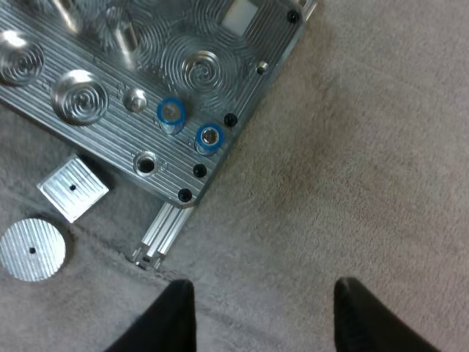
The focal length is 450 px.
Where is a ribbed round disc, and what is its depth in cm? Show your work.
Pixel: (31, 245)
Edge pixels: (32, 218), (32, 281)
Size in the image = 281 − 218 = 63 px
Actual size ≈ 4.9 cm
Distance = focal length × actual size / size in the image = 450 × 4.9 / 63 = 35.0 cm
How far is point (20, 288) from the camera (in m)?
0.378
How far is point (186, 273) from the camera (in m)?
0.399
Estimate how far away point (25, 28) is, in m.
0.324
